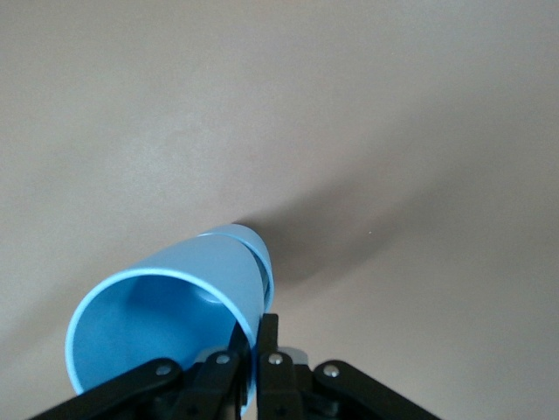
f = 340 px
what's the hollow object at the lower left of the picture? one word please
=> cup
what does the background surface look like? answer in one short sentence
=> it's a plain, smooth greyish-beige surface with soft shadows on it.
Distance, pixel column 312, row 230 to pixel column 37, row 301 (centimetres)? Format: JSON
=> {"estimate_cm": 29.6}
What's the spatial distance between pixel column 47, row 390 and the sky-blue cup located at column 166, row 305 (centimetres)? Format: JSON
=> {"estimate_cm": 29.9}
The sky-blue cup located at column 166, row 305 — depth (centimetres)? Format: JSON
=> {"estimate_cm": 18.3}
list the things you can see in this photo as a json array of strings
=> ["light blue cup", "black gripper fingers"]
